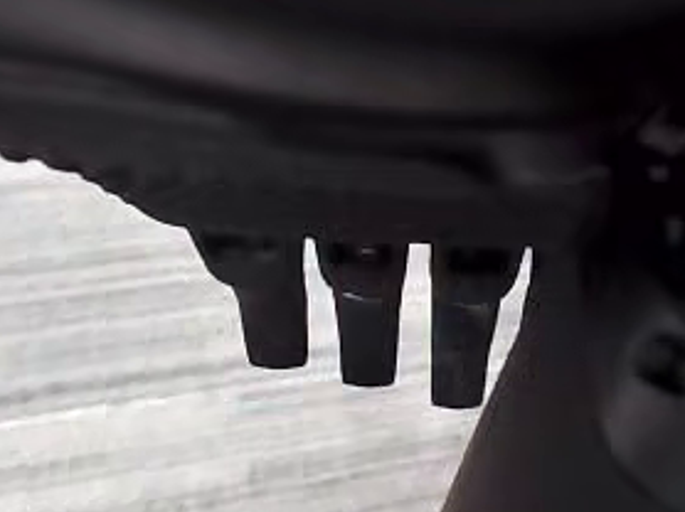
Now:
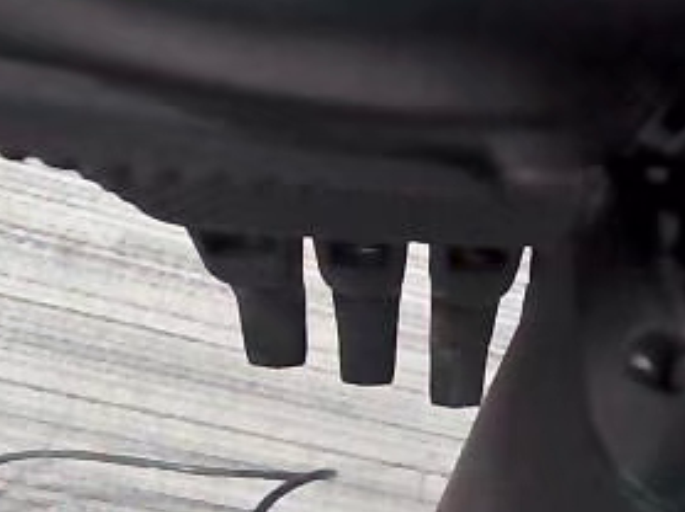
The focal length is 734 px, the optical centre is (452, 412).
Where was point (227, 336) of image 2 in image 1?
moved
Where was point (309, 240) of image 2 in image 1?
on the gripper
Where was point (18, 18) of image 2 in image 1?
on the gripper
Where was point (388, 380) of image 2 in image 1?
on the gripper
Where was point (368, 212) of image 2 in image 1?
on the gripper
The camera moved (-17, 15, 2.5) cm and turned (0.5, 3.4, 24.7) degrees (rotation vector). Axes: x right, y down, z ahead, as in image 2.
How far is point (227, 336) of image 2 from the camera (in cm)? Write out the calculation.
Same point in image 1: it moved, so can't triangulate
Depth ≈ 5.6 cm
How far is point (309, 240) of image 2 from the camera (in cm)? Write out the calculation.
Same point in image 1: it moves with the camera, so can't triangulate
Depth ≈ 6.2 cm
